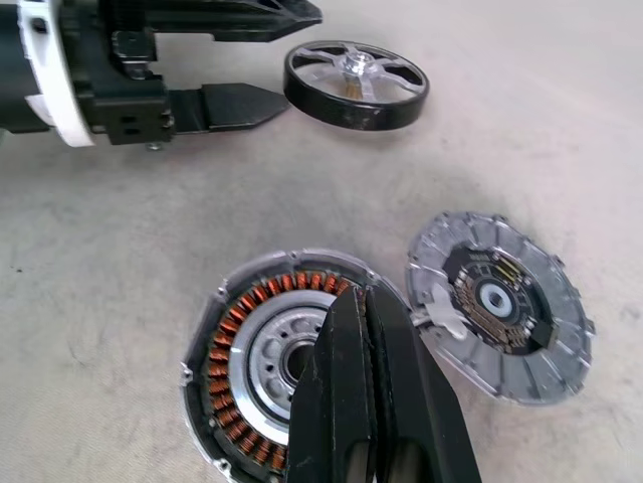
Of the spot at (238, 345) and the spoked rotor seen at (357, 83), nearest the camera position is the spot at (238, 345).
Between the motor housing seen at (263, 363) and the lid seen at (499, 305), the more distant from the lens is the lid.
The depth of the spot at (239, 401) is 5 in.
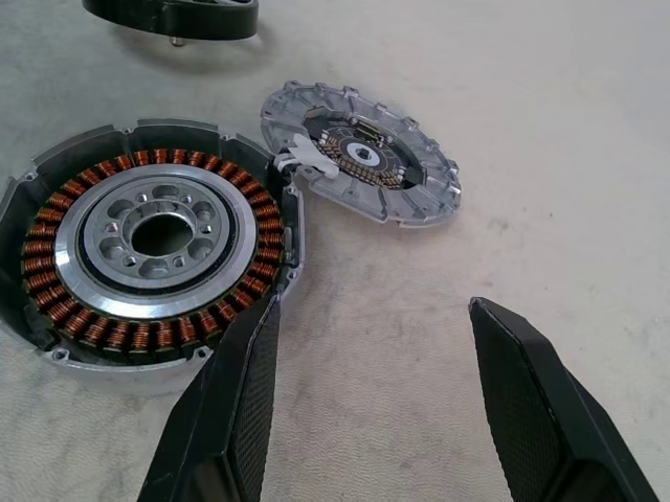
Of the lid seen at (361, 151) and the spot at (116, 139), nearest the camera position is the spot at (116, 139).
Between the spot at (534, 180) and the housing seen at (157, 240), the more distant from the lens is the spot at (534, 180).
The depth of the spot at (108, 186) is 5 in.
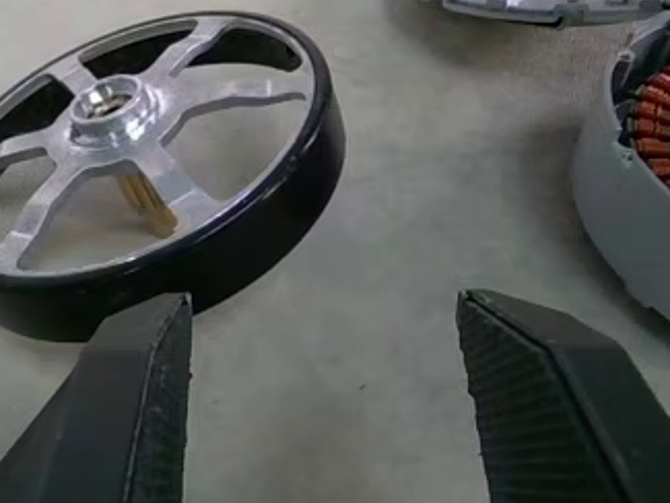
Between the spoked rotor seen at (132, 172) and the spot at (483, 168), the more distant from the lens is the spot at (483, 168).
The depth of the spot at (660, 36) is 7 in.
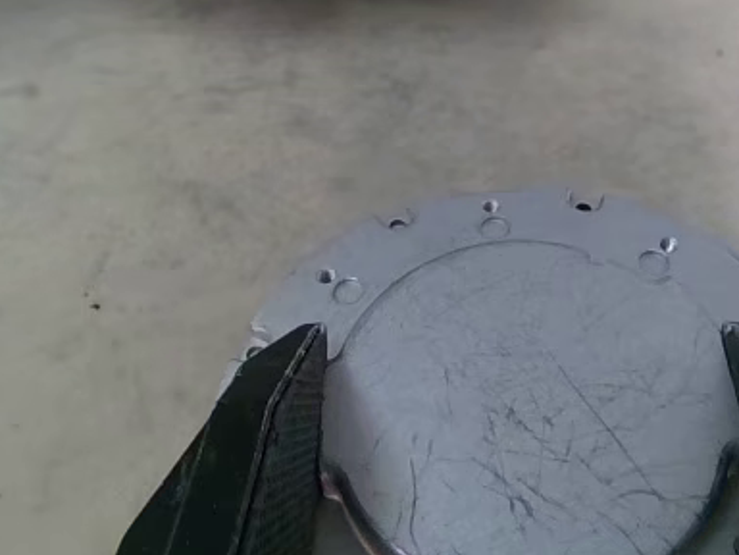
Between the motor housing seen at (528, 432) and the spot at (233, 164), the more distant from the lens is the spot at (233, 164).
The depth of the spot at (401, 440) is 4 in.
